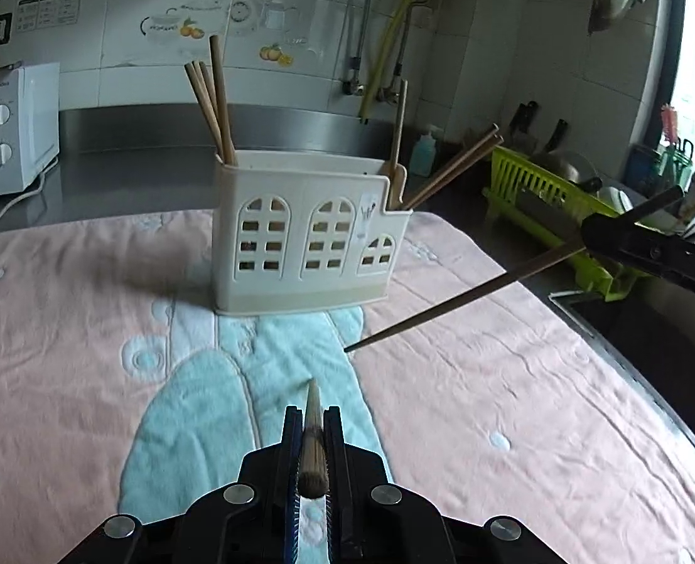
Work out how far the green dish rack located at (563, 197) is from the camera's viewpoint. In metres, please. Roughly is fine. Use a full sentence.
=> The camera is separated from the green dish rack located at (563, 197) by 0.72 m.
What depth does the camera see the cream utensil holder located at (309, 241) at, in metres? Roughly is fine. Use a full sentence.
=> From the look of it, the cream utensil holder located at (309, 241) is 0.34 m from the camera.
Say whether the wooden chopstick located at (312, 442) sits closer to the lens than point (144, 68) does.
=> yep
Let me know the depth of point (482, 21). In metres, please. Roughly is fine. Use a full sentence.
=> The range from the camera to point (482, 21) is 0.95 m.
What's the distance from my viewpoint to point (65, 517), in metres? Roughly is fine. Use a full sentence.
=> The camera is separated from point (65, 517) by 0.15 m.
